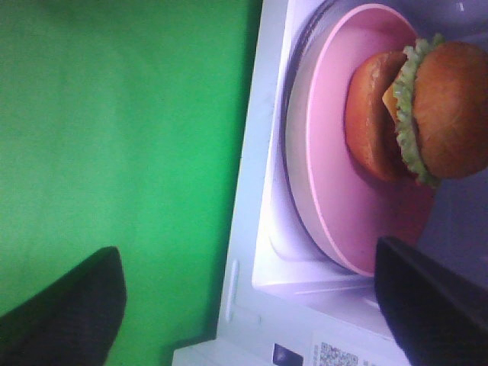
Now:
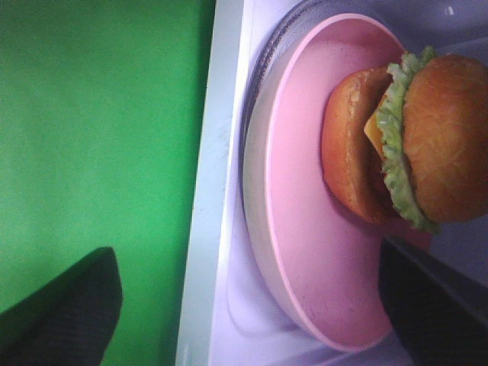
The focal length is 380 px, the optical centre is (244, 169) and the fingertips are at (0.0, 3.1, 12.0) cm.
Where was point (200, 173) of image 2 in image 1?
[248, 129]
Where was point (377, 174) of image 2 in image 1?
[391, 136]
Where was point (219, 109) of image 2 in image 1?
[265, 78]
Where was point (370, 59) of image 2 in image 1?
[389, 42]
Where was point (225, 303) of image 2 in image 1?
[266, 229]
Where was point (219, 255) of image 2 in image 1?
[264, 192]
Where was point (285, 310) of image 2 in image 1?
[316, 241]
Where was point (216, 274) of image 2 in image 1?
[261, 206]
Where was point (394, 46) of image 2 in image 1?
[409, 32]
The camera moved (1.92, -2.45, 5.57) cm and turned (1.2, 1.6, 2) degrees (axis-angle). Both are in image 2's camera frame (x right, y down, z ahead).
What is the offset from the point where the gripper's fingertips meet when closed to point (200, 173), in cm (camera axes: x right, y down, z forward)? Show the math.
Same point in image 1: (248, 129)
Lens distortion: small
With the camera's turn undone = (248, 129) rotated by (-1.2, -1.6, -2) degrees = (236, 137)
Parallax in x = 236 - 200 = 36 px
Pixels from centre = 236 - 244 = -8 px
Depth = (focal length * move right - pixels from centre * move ahead) / parallax = (380 * 1.92 - (-8) * 5.57) / 36 = (729.6 - (-44.56)) / 36 = 774.16 / 36 = 21.5 cm
Right of the camera = (x - centre x) * depth / focal length = (200 - 244) * 21.5 / 380 = -2.5 cm
Down from the camera = (y - centre y) * depth / focal length = (173 - 169) * 21.5 / 380 = 0.2 cm
From the fingertips = (right, down, depth) - fingertips = (-2.5, 0.2, 21.5) - (0.0, 3.1, 12.0) = (-2.5, -2.9, 9.5) cm
Between the fingers? no
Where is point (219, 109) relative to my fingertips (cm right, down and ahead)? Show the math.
Same point in image 1: (265, 78)
Lens distortion: small
With the camera's turn undone = (265, 78) rotated by (-1.2, -1.6, -2) degrees = (251, 86)
Parallax in x = 251 - 219 = 32 px
Pixels from centre = 251 - 244 = 7 px
Depth = (focal length * move right - pixels from centre * move ahead) / parallax = (380 * 1.92 - 7 * 5.57) / 32 = (729.6 - 38.99) / 32 = 690.61 / 32 = 21.6 cm
Right of the camera = (x - centre x) * depth / focal length = (219 - 244) * 21.6 / 380 = -1.4 cm
Down from the camera = (y - centre y) * depth / focal length = (109 - 169) * 21.6 / 380 = -3.4 cm
From the fingertips = (right, down, depth) - fingertips = (-1.4, -3.4, 21.6) - (0.0, 3.1, 12.0) = (-1.4, -6.5, 9.6) cm
Between the fingers? no
